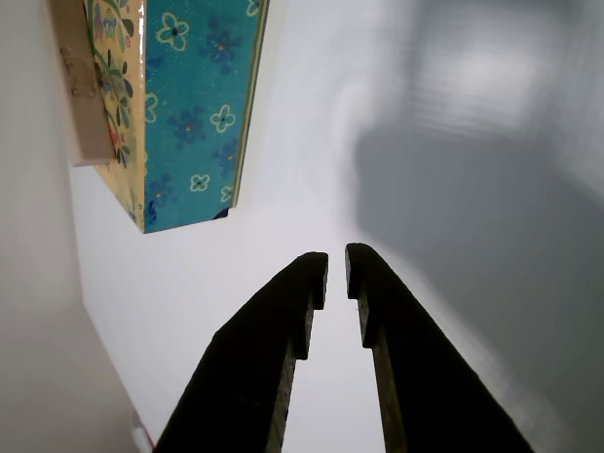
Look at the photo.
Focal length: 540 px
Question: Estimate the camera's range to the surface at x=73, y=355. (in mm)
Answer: 654

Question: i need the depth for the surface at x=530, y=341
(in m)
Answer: 0.139

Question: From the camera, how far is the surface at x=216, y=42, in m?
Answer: 0.181

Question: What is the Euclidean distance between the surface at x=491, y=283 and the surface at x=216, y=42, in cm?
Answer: 12.4

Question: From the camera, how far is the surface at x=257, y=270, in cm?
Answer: 24.2

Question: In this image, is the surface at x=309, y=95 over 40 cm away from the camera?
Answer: no

